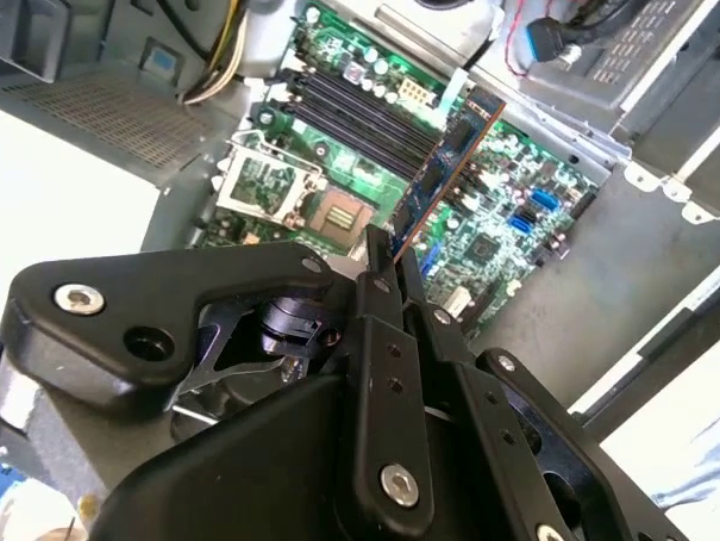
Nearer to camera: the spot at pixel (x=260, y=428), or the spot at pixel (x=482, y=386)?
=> The spot at pixel (x=260, y=428)
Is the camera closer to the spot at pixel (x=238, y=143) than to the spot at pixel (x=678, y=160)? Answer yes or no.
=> No
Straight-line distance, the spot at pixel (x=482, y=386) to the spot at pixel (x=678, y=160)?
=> 182 millimeters
